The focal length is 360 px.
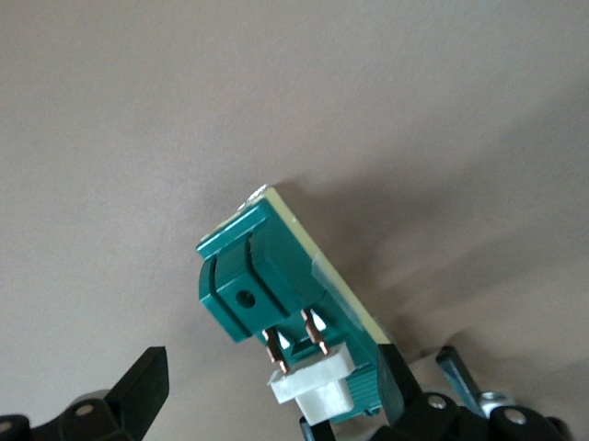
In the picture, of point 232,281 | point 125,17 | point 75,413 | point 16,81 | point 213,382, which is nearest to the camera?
point 75,413

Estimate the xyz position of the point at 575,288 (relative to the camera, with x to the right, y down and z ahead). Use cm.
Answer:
(13.0, 3.1, 16.4)

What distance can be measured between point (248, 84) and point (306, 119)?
0.104 feet

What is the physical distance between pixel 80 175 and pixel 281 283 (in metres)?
0.141

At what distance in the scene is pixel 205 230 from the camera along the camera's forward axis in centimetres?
19.7

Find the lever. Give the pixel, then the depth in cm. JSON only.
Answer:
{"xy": [313, 386], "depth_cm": 15.5}

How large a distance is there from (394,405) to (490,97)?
0.415 feet

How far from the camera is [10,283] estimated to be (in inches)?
9.72

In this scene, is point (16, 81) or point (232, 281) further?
point (16, 81)

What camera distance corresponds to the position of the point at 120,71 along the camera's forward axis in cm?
17.7

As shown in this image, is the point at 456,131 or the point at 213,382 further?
the point at 213,382

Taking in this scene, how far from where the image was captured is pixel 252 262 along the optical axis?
14.5 centimetres

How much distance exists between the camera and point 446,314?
0.183 metres

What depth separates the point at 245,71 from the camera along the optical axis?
0.164 meters

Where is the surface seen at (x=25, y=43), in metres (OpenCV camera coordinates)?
(-0.140, -0.092, 0.183)

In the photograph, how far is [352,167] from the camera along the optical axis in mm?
168

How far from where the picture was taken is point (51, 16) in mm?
175

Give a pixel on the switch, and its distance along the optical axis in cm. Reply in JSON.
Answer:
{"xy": [276, 294], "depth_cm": 14.6}

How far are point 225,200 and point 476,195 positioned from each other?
0.122m
